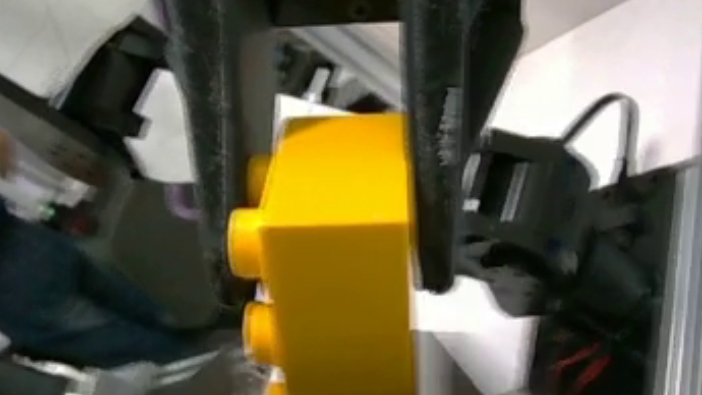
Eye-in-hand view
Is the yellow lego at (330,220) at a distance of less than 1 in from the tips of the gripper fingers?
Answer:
nope
